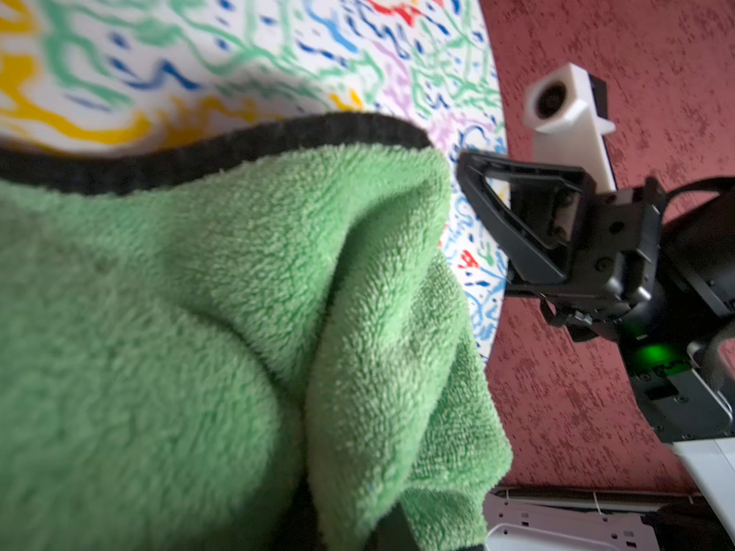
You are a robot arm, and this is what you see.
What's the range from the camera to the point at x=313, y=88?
Somewhere near 103 millimeters.
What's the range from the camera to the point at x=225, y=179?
Somewhere near 64 millimeters.
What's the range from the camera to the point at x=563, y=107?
Somewhere near 208 millimeters.
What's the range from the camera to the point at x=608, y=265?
Somewhere near 166 millimeters.
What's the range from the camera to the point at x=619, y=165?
Somewhere near 524 millimeters.
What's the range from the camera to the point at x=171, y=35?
Somewhere near 74 millimeters.
